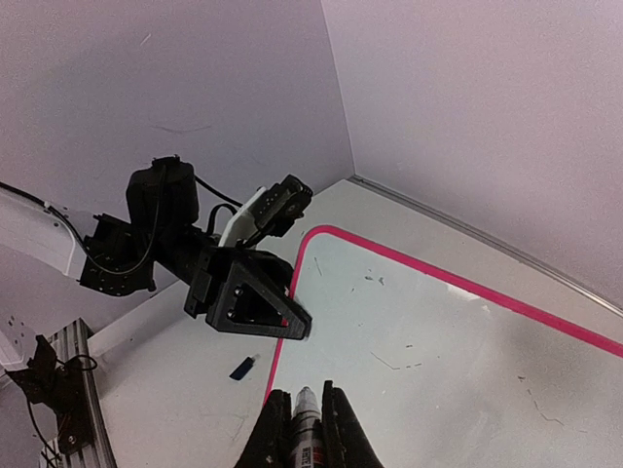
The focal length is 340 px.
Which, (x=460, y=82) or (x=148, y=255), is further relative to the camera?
(x=460, y=82)

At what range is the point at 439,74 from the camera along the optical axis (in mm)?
496

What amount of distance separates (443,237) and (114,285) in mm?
541

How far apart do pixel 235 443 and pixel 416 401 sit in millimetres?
302

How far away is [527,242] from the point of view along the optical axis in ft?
1.685

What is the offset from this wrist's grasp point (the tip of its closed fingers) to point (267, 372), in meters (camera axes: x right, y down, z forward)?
(-0.057, 0.150, 0.366)

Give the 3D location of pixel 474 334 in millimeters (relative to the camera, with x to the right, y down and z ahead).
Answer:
(95, 56, 166)

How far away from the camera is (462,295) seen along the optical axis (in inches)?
6.86

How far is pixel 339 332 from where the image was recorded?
23.0 centimetres

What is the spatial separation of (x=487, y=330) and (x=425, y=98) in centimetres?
50.4

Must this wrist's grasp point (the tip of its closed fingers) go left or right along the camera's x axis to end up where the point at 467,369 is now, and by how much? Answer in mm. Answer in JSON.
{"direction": "right", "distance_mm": 92}

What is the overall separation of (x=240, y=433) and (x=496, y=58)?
639 mm

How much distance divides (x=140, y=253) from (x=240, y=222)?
120 millimetres

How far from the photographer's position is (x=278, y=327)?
10.39 inches

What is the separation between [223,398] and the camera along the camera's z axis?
17.20 inches

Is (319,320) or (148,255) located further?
(148,255)

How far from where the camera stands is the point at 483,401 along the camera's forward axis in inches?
6.35

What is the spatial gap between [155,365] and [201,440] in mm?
175

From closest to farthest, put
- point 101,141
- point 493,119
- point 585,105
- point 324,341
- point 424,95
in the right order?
point 324,341, point 585,105, point 493,119, point 101,141, point 424,95

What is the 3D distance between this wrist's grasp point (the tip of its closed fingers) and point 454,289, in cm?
12.0

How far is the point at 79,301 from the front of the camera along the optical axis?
58.5 centimetres

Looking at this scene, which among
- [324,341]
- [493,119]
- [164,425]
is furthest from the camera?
[493,119]

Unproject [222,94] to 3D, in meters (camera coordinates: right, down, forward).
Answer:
(-0.158, -0.270, 0.594)

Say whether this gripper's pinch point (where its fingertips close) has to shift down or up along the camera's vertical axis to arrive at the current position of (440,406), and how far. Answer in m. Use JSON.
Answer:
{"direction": "down", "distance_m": 0.055}

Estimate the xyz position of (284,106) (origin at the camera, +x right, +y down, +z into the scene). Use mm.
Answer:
(-43, -273, 682)

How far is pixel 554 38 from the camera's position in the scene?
29.9 cm

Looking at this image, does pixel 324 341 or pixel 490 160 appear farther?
pixel 490 160
